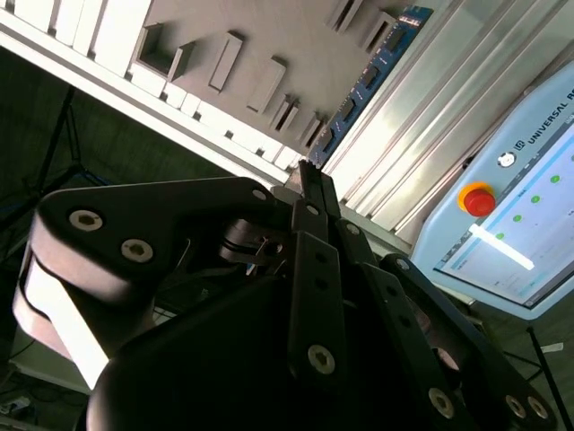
What is the distance between the camera and the point at (59, 414)?
Around 215.3 centimetres

Quick one: the point at (493, 262) or the point at (175, 328), which is farther out from the camera?
The point at (493, 262)

The point at (82, 297) is how far from the camera?
Around 7.0 centimetres

So how far away from us is the point at (246, 258) in this picture?
Around 10.9 centimetres

does the point at (197, 214) sit closer to the lens than the point at (550, 137) does
True or false?
True

Distance between the point at (246, 258) and the point at (82, 297) please
Around 4.8 centimetres

